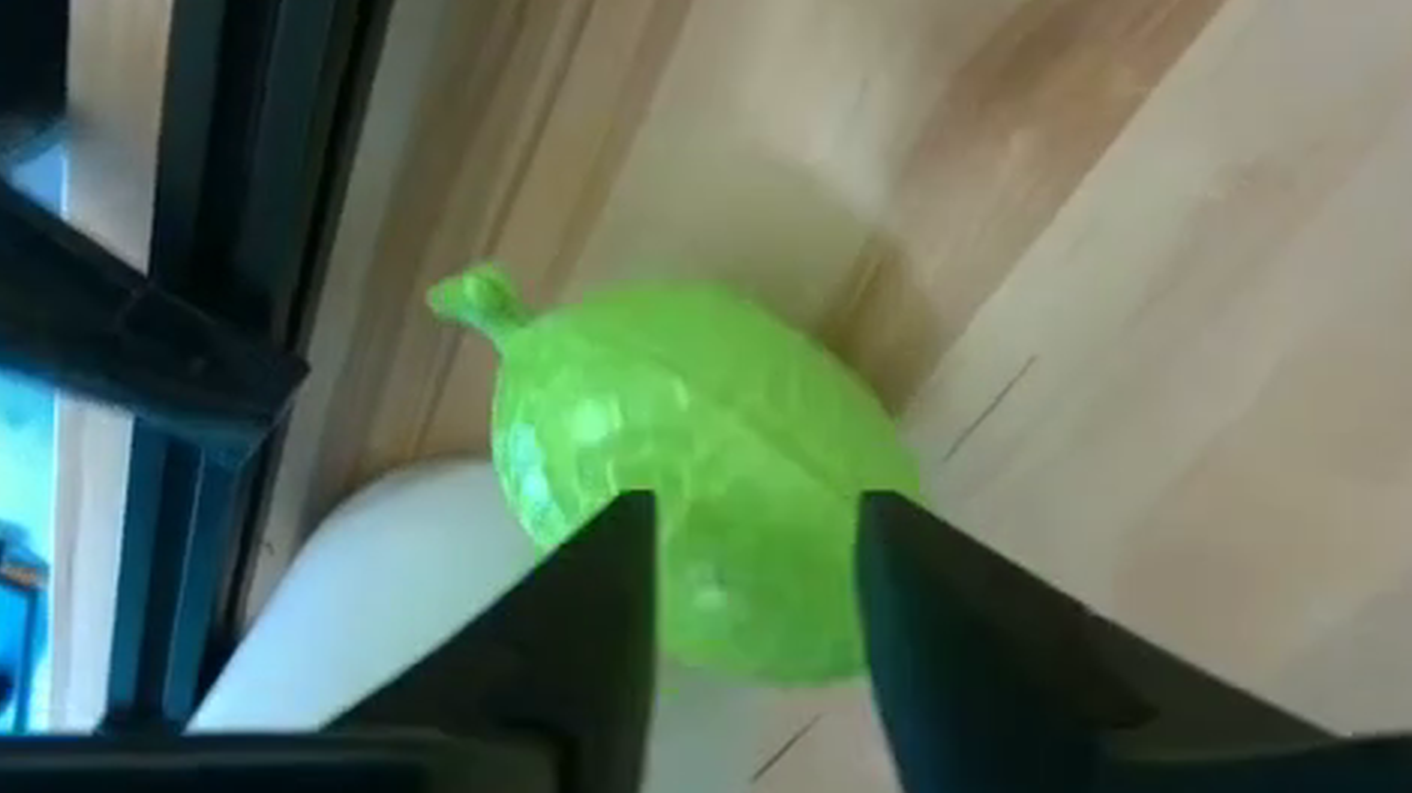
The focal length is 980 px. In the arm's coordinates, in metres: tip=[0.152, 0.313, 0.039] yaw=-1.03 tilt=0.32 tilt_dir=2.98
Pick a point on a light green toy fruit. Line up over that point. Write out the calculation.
Light green toy fruit: pixel (668, 394)
Where the gripper would land: (791, 470)
Gap right in the image ≈ -0.016 m
Gap up in the image ≈ 0.007 m
Image right, in the arm's axes = (cos(yaw), sin(yaw)) = (cos(-1.03), sin(-1.03)) = (0.515, -0.857)
Image up, in the arm's axes = (-sin(yaw), cos(yaw)) = (0.857, 0.515)
Move = gap right * image right + gap up * image up = -0.016 * (0.515, -0.857) + 0.007 * (0.857, 0.515) = (-0.002, 0.017) m
New position = tip + move = (0.152, 0.313) + (-0.002, 0.017) = (0.150, 0.330) m
Distance to move = sqrt((-0.002)^2 + 0.017^2) = 0.017 m
Lined up before the move (within 0.02 m)? 0.017 < 0.02, so yes
